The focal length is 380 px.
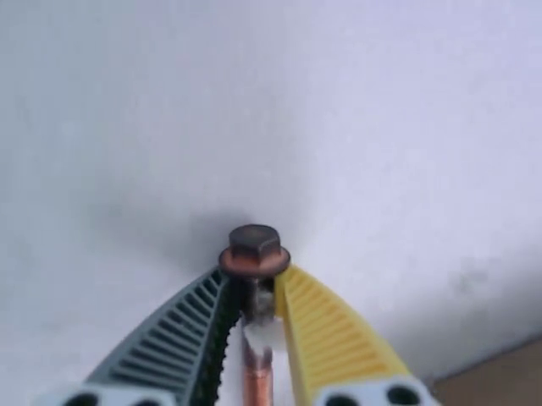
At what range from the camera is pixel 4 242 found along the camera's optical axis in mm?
122

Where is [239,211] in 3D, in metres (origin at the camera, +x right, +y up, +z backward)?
(-0.011, -0.002, -0.128)

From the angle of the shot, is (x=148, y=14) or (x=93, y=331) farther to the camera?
(x=93, y=331)

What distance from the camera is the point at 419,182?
0.129 m

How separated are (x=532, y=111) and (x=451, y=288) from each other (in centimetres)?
6.7

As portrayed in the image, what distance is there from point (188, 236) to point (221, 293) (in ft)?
0.104

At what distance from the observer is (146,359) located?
83 mm

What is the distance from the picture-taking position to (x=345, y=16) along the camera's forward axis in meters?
0.112

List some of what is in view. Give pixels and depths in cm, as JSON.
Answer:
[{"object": "copper bolt", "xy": [255, 247], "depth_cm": 10.9}]

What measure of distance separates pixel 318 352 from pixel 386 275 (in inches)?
2.35

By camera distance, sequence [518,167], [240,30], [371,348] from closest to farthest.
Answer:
[371,348] → [240,30] → [518,167]

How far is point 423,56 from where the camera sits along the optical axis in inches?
4.62

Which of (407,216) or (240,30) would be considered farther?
(407,216)

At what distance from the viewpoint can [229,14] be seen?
0.108m

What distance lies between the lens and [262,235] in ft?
0.375

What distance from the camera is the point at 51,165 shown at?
118 mm

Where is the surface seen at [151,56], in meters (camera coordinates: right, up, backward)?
(-0.034, 0.042, -0.109)
